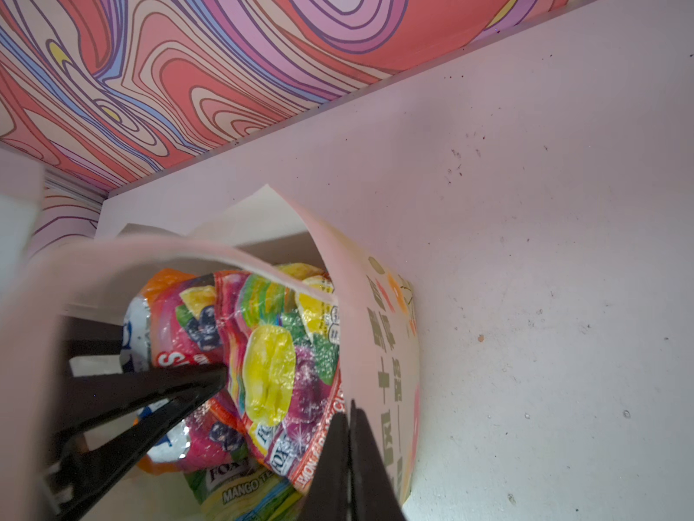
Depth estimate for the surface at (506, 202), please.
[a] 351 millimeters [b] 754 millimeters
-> a
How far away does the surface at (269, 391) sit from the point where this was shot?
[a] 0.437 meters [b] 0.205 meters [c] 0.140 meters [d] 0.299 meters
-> c
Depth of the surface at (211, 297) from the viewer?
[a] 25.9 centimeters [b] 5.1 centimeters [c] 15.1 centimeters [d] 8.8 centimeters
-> c
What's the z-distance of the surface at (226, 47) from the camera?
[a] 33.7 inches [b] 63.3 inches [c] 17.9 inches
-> c
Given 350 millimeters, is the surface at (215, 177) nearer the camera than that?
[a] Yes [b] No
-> b
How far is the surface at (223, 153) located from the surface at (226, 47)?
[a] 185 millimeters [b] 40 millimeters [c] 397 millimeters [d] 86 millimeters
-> a
